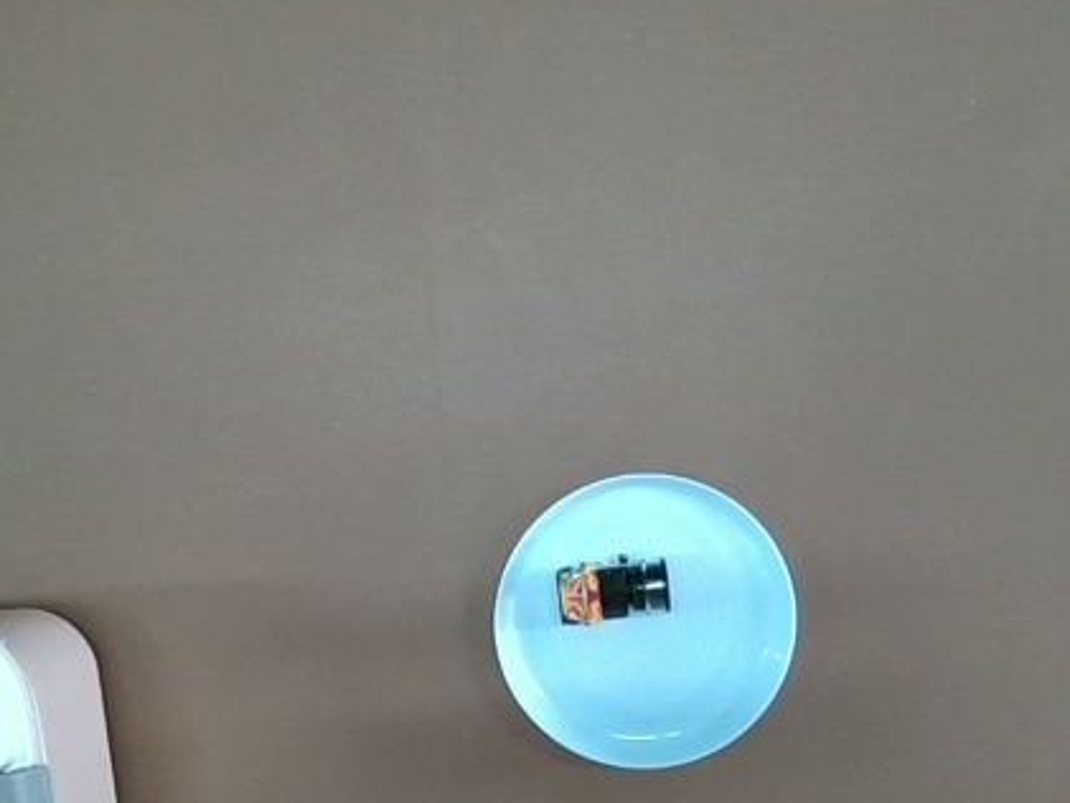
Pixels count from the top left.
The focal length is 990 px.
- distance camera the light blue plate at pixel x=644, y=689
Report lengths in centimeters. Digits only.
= 62.2
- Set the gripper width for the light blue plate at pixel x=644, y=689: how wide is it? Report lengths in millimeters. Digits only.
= 185
